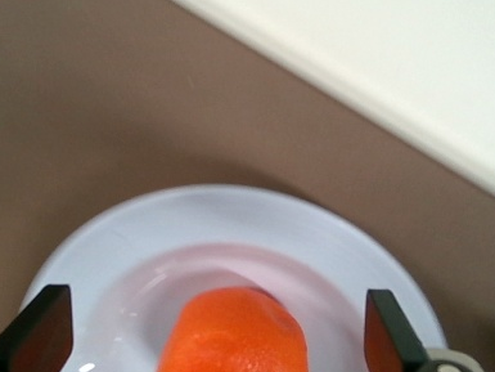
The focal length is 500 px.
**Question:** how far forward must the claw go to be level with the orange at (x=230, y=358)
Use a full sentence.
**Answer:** The forward offset of the orange at (x=230, y=358) from the gripper's fingertips along the gripper's pointing direction is 41 mm.

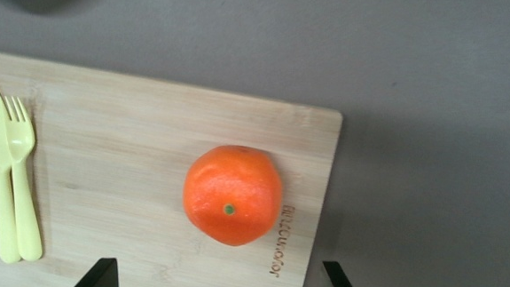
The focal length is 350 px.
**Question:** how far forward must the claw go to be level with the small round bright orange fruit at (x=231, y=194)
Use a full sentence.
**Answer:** The forward offset of the small round bright orange fruit at (x=231, y=194) from the gripper's fingertips along the gripper's pointing direction is 79 mm.

